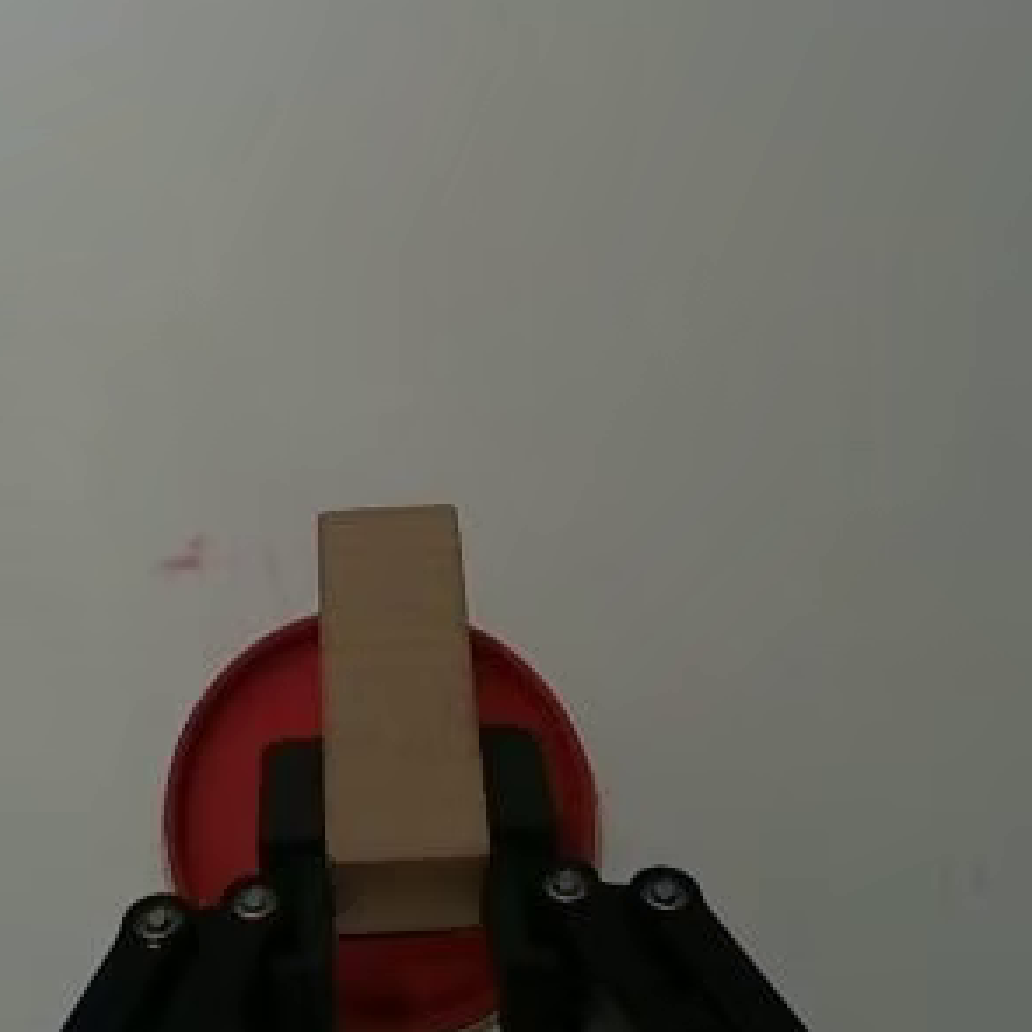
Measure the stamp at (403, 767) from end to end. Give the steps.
True span ≈ 5.0 cm
Edges: (391, 510), (411, 929)
Apparent span = √((411 - 391)² + (929 - 510)²) = 419 px
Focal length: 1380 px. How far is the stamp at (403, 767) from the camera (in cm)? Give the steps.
Depth = focal length · true span / apparent span = 1380 · 5.0 / 419 = 16.5 cm
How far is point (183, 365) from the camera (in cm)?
26.3
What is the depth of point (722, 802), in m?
0.21
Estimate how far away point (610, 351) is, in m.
0.26
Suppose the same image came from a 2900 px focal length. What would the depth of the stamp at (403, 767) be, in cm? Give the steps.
Depth = focal length · true span / apparent span = 2900 · 5.0 / 419 = 34.6 cm
